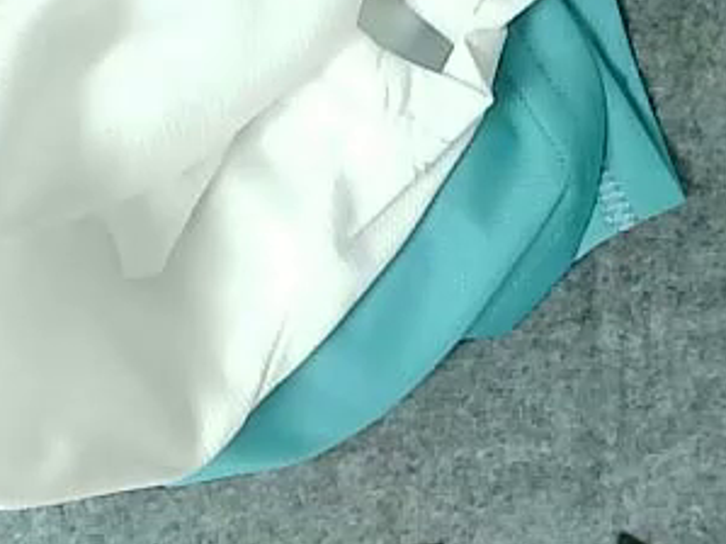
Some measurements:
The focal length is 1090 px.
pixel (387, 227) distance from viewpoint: 225 mm
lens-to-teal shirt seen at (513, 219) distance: 227 mm
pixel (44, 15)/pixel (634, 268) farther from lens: Pixel (634, 268)
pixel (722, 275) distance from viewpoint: 240 mm
